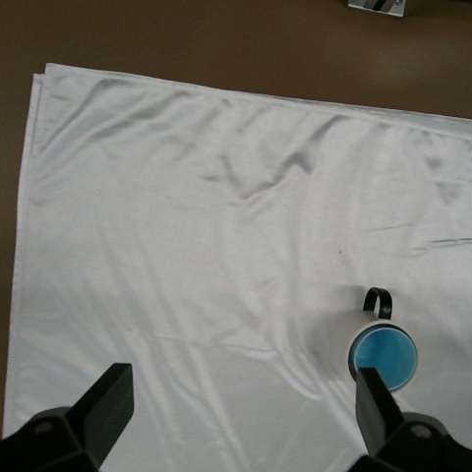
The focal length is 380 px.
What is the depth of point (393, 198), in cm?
53.9
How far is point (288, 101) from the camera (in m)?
0.525
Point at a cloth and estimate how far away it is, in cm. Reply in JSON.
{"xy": [202, 225], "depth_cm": 52.1}
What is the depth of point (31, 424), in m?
0.105
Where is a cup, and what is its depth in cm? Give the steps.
Pixel: (387, 354)
Edges: (351, 311), (390, 389)
Size in pixels = √((390 − 351)² + (389 − 311)²) = 87 px
True size ≈ 10.8 cm
Depth = focal length × true size ÷ size in pixels = 380 × 10.8 ÷ 87 = 47.2 cm
